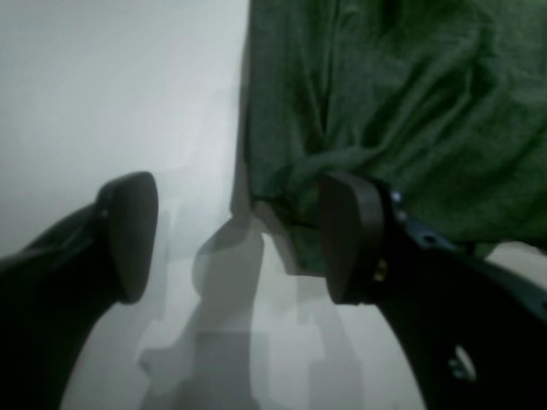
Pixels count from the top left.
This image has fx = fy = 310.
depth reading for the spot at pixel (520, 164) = 196 mm
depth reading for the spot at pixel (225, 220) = 146 mm
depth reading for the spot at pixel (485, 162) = 188 mm
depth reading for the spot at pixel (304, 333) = 157 mm
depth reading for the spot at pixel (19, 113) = 117 mm
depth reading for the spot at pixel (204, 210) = 143 mm
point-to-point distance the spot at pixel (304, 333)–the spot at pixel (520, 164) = 163 mm
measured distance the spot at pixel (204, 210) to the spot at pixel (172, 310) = 46 mm
